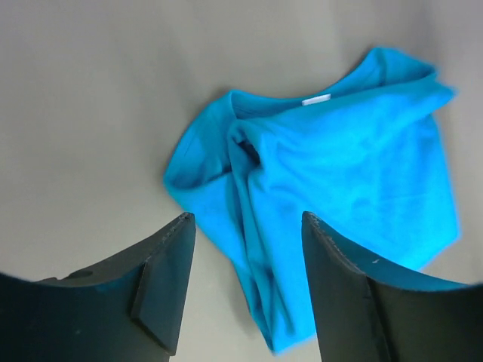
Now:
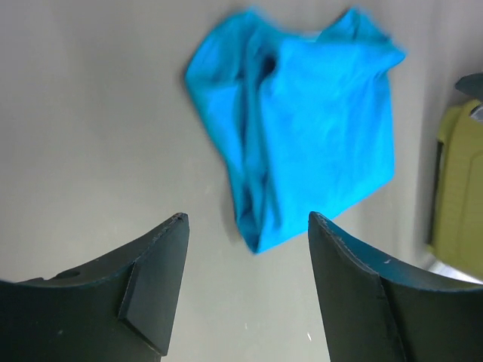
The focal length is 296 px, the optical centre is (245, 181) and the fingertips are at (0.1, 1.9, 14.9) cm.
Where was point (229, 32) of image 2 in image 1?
[207, 123]
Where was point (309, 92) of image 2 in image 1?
[318, 166]
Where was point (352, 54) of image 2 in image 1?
[374, 107]
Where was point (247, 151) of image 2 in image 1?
[247, 244]
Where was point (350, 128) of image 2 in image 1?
[386, 193]
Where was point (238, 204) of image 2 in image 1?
[249, 296]
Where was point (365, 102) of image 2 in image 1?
[405, 155]
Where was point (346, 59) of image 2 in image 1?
[367, 115]
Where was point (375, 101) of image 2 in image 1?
[419, 151]
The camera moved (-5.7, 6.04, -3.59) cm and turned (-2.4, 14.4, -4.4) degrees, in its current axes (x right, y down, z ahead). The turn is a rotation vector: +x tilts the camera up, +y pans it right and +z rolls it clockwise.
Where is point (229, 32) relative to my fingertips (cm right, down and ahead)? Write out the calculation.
Same point in image 1: (207, 123)
Lens distortion: small
Corrected for the turn = (207, 123) rotated by (2.4, -14.4, 4.4) degrees = (132, 100)
Disparity in x = 132 − 229 = -97 px
Pixels from centre = 132 − 245 = -113 px
Depth = (focal length × move right − pixels from centre × move ahead) ÷ disparity = (296 × (-5.7) − (-113) × (-3.59)) ÷ (-97) = (-1687.2 − 405.67) ÷ (-97) = -2092.87 ÷ (-97) = 21.6 cm
Right of the camera = (x − centre x) × depth ÷ focal length = (229 − 245) × 21.6 ÷ 296 = -1.2 cm
Down from the camera = (y − centre y) × depth ÷ focal length = (32 − 181) × 21.6 ÷ 296 = -10.9 cm
From the fingertips = (right, down, depth) − fingertips = (-1.2, -10.9, 21.6) − (0.1, 1.9, 14.9) = (-1.3, -12.8, 6.7) cm
Would closing now pinch that exact spot? no
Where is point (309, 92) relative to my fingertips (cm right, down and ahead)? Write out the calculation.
Same point in image 1: (318, 166)
Lens distortion: small
Corrected for the turn = (318, 166) rotated by (2.4, -14.4, 4.4) degrees = (244, 157)
Disparity in x = 244 − 309 = -65 px
Pixels from centre = 244 − 245 = -1 px
Depth = (focal length × move right − pixels from centre × move ahead) ÷ disparity = (296 × (-5.7) − (-1) × (-3.59)) ÷ (-65) = (-1687.2 − 3.59) ÷ (-65) = -1690.79 ÷ (-65) = 26.0 cm
Right of the camera = (x − centre x) × depth ÷ focal length = (309 − 245) × 26.0 ÷ 296 = 5.6 cm
Down from the camera = (y − centre y) × depth ÷ focal length = (92 − 181) × 26.0 ÷ 296 = -7.8 cm
From the fingertips = (right, down, depth) − fingertips = (5.6, -7.8, 26.0) − (0.1, 1.9, 14.9) = (5.5, -9.7, 11.1) cm
Would closing now pinch that exact spot? no
